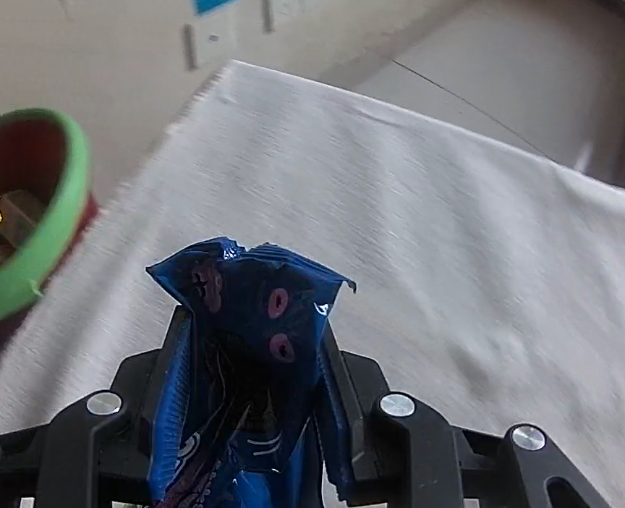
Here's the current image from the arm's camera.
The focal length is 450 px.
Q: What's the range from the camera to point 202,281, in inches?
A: 4.2 in
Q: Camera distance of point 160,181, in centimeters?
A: 36.1 cm
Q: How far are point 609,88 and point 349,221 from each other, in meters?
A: 1.473 m
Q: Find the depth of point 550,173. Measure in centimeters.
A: 39.4 cm
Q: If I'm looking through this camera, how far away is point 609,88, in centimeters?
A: 124.4 cm
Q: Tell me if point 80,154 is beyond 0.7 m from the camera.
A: nope
